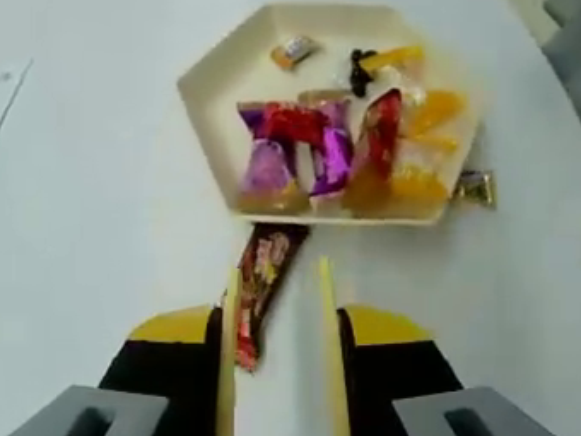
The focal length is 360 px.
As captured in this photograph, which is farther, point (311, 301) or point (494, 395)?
point (311, 301)

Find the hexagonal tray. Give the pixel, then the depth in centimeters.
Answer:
(214,82), 25.9 centimeters

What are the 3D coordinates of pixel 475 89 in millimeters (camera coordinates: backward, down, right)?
(-227, -88, 137)

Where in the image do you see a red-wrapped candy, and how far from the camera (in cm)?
(262, 271), 20.5 cm

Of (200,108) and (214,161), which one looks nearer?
(214,161)

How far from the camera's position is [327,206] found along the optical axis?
21.7 cm

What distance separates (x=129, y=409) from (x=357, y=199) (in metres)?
0.16

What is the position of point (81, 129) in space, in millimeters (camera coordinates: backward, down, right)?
(-268, -71, -182)

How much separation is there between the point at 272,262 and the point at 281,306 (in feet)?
0.09

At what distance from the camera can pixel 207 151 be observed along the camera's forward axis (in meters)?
0.22

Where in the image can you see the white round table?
[43,91]

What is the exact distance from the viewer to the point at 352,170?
0.20 metres

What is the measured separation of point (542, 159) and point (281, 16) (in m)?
0.25

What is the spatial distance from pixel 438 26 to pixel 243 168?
0.24 metres

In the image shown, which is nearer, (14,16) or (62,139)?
(62,139)

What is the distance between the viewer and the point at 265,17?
274 millimetres

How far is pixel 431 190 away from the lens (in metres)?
0.20

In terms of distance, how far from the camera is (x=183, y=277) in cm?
21.9

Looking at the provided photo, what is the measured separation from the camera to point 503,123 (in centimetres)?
25.1

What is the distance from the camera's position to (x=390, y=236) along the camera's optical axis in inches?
8.79
